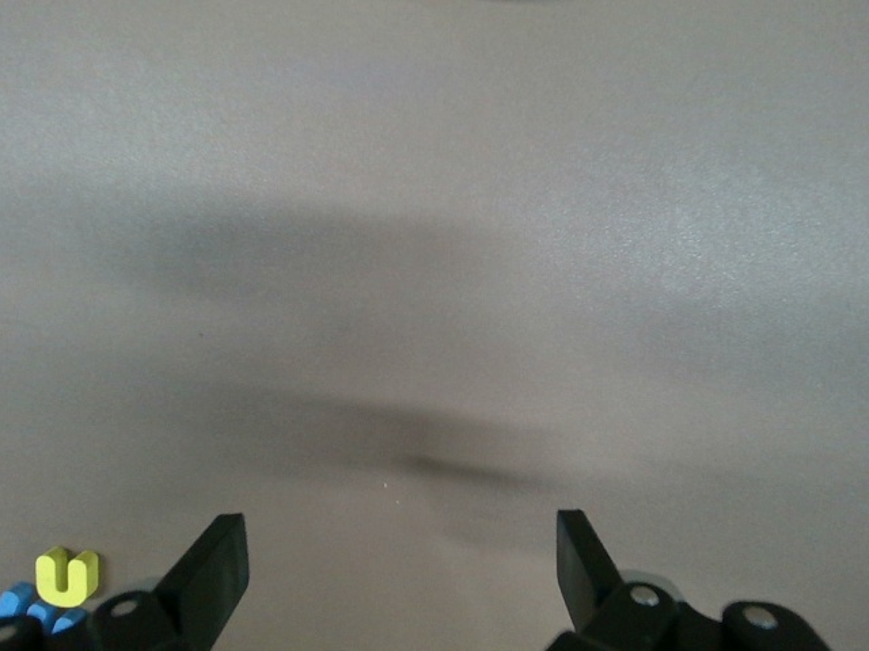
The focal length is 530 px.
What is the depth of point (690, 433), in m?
0.209
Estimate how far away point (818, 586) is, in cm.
21.6
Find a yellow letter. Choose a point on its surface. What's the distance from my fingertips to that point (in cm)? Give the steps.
Where the fingertips would meet: at (402, 518), depth ≈ 16.4 cm
Yellow letter: at (64, 583), depth ≈ 23.5 cm
Ahead = object depth − fingertip depth = 23.5 − 16.4 = 7.1 cm
Right of the fingertips ≈ -15.7 cm
Down from the fingertips ≈ 5.6 cm
Total distance = √(ahead² + right² + down²) = √(7.1² + (-15.7)² + 5.6²) = 18.1 cm
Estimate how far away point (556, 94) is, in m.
0.192
